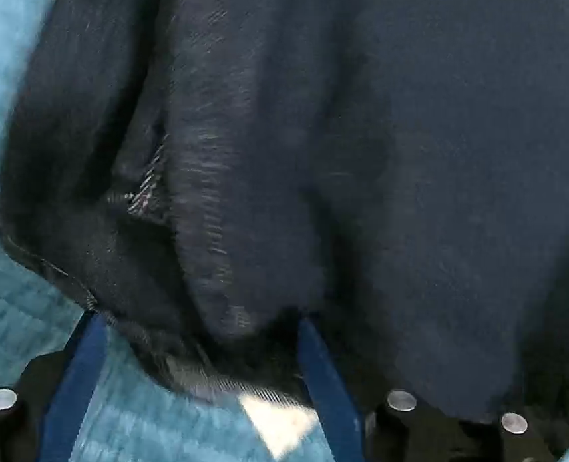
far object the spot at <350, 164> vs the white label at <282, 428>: the white label at <282, 428>
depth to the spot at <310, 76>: 12 centimeters
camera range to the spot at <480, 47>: 12 centimeters
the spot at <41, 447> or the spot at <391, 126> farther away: the spot at <391, 126>
